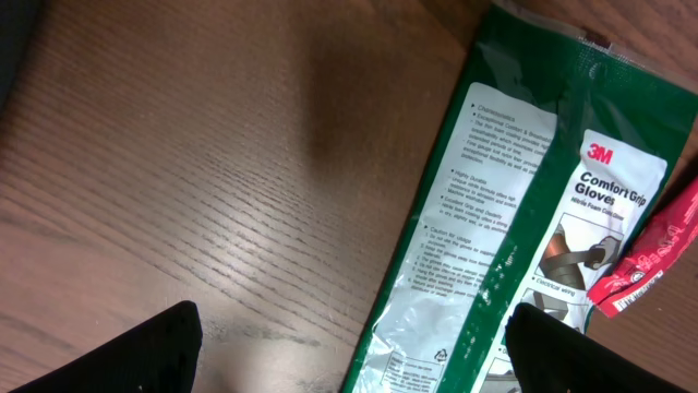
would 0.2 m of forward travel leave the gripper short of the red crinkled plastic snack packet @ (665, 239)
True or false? False
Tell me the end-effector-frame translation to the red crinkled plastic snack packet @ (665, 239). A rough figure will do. Right by 18 cm, down by 4 cm and forward by 10 cm
